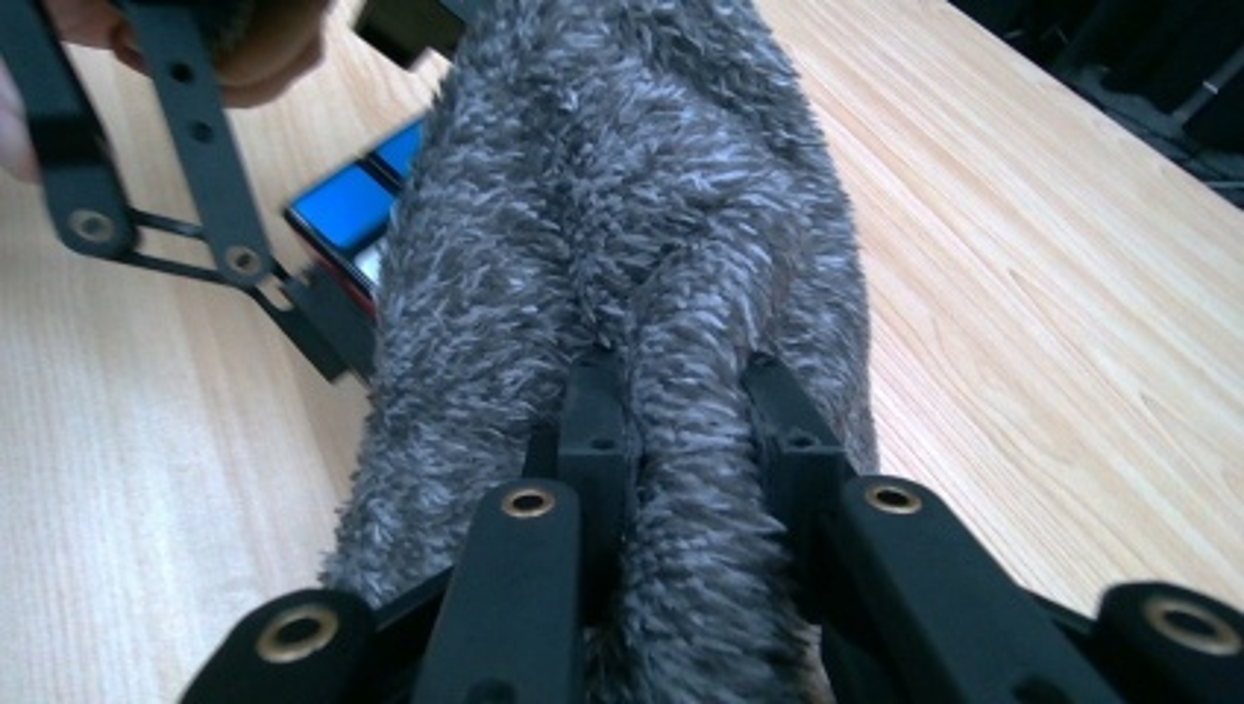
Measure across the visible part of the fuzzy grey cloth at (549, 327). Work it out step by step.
Physical span ≈ 8.3 cm
Endpoints: (376, 295), (866, 388)
Span in the image = √((866 − 376)² + (388 − 295)²) = 499 px
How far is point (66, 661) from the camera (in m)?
0.163
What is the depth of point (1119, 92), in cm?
145.4
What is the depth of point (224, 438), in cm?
20.2
